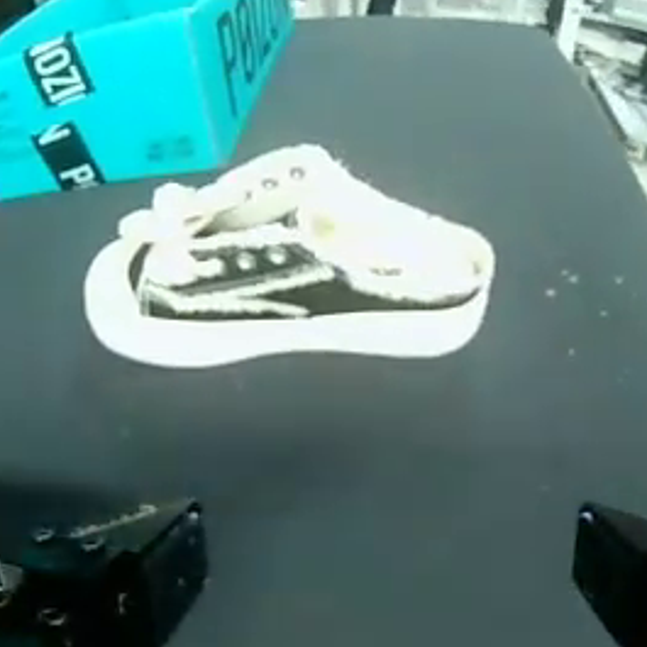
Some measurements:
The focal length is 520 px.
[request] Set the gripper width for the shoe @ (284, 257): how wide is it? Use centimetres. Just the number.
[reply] 11.9
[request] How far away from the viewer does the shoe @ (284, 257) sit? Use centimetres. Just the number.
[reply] 24.8
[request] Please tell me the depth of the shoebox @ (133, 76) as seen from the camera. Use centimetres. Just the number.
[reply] 34.1
